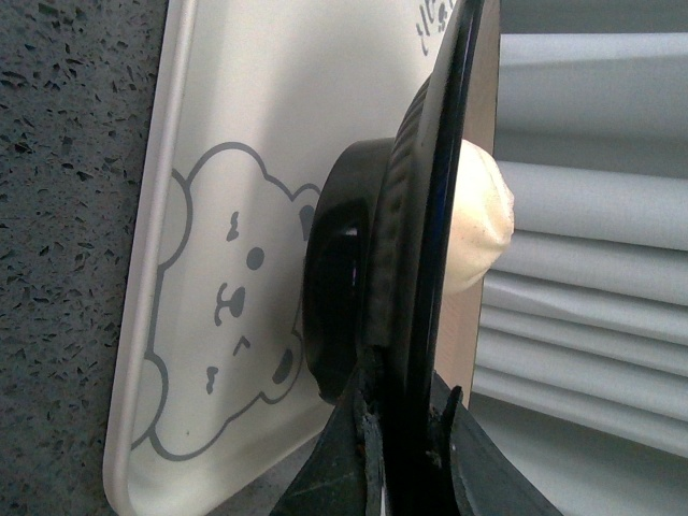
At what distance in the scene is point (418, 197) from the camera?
0.246 ft

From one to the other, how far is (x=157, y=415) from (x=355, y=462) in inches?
3.59

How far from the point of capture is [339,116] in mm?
204

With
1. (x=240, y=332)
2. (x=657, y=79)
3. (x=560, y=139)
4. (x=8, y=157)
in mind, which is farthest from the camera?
(x=560, y=139)

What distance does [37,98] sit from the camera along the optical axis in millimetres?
89

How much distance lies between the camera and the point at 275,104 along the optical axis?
0.158 metres

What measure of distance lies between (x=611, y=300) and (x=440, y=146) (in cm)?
32.3

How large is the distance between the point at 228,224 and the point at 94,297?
49 millimetres

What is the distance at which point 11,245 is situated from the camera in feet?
0.294

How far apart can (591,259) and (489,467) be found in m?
0.320

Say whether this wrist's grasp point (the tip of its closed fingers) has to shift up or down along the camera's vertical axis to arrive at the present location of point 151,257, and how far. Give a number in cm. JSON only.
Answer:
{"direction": "up", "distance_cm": 2.4}

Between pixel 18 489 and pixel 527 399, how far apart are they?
0.351 m

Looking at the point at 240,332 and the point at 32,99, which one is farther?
the point at 240,332

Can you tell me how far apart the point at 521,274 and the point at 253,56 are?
0.295 m

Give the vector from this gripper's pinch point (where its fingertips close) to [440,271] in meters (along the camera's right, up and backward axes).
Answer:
(0.008, 0.021, 0.029)

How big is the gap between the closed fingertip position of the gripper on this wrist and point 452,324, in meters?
0.110

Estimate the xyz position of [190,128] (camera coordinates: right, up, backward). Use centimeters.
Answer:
(-4.4, 3.9, -12.3)

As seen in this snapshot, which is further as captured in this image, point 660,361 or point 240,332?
point 660,361

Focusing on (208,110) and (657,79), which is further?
(657,79)

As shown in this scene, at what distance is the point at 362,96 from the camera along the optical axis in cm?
22.4

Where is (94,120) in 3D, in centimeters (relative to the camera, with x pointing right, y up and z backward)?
(-6.0, 3.4, -10.1)

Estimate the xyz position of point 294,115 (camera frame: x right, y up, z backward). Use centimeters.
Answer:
(-2.0, 5.9, -17.0)

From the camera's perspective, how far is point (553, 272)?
346 mm

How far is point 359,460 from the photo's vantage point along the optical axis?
64mm

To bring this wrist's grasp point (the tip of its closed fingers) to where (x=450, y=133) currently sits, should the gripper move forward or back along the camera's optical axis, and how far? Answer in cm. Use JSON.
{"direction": "back", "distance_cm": 3.0}

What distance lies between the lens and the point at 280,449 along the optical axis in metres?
0.195

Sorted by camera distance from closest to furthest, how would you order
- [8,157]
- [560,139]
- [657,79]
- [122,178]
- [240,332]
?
[8,157]
[122,178]
[240,332]
[657,79]
[560,139]
